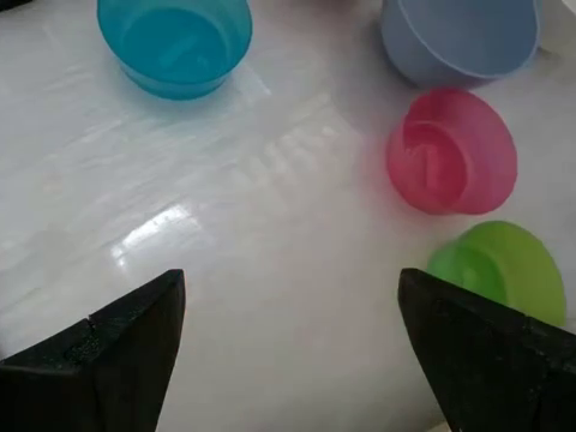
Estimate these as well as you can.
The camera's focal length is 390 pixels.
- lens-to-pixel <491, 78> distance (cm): 36
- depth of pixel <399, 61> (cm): 38
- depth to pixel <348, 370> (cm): 33
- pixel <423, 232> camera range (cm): 39
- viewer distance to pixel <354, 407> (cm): 33
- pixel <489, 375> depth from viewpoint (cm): 7
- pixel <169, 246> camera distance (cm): 31
